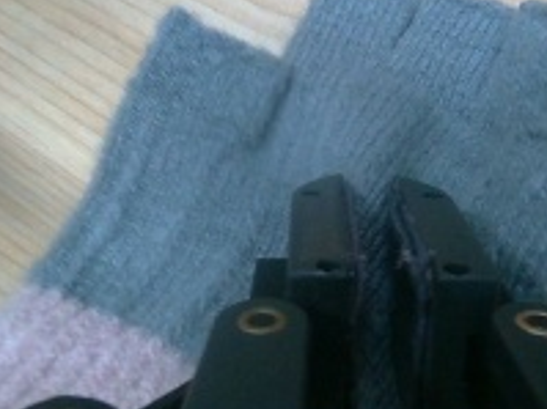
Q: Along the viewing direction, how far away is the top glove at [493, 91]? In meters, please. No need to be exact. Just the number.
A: 0.12
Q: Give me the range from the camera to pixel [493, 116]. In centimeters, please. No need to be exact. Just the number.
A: 12
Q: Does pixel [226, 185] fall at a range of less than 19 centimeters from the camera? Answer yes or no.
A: Yes
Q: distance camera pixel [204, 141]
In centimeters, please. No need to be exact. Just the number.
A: 13
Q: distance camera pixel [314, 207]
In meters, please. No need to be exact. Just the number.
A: 0.09
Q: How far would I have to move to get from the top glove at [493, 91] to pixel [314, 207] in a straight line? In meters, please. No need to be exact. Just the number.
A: 0.06
